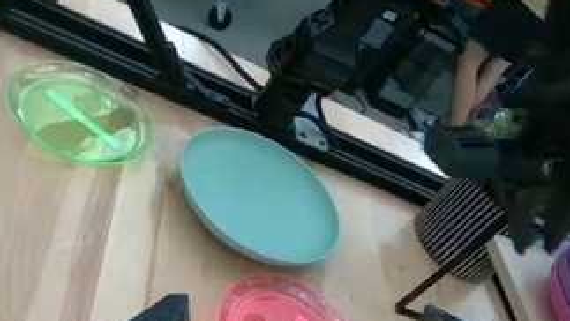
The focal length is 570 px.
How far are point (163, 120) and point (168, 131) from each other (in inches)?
0.67

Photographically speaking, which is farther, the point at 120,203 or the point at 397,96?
the point at 397,96

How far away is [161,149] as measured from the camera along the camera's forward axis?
630 mm

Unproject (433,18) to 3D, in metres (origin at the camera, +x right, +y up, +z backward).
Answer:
(0.777, 0.744, -3.188)

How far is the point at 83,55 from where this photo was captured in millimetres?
667

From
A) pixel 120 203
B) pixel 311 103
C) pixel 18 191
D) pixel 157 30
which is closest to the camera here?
pixel 18 191

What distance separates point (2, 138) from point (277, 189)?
299 mm

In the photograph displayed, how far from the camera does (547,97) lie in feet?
1.26

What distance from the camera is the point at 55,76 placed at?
2.040 ft

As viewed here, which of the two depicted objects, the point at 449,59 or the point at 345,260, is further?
the point at 449,59

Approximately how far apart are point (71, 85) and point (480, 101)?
273.2cm

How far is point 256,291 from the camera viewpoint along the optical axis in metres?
0.55

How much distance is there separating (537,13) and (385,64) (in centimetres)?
75.2

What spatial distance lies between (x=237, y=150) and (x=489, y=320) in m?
0.38

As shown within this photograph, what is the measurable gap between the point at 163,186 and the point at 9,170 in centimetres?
15.1

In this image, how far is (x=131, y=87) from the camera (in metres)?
0.69

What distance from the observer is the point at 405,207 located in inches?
32.37

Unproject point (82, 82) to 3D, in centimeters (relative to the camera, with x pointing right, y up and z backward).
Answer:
(-22.8, 8.7, -63.7)

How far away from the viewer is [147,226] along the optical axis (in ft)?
1.75

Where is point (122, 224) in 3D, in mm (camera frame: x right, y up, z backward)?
(-151, -60, -520)

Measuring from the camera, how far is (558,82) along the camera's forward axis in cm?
37.9

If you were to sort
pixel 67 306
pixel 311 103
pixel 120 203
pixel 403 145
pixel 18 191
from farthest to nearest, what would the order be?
1. pixel 403 145
2. pixel 311 103
3. pixel 120 203
4. pixel 18 191
5. pixel 67 306

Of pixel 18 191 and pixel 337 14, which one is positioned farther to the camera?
pixel 337 14
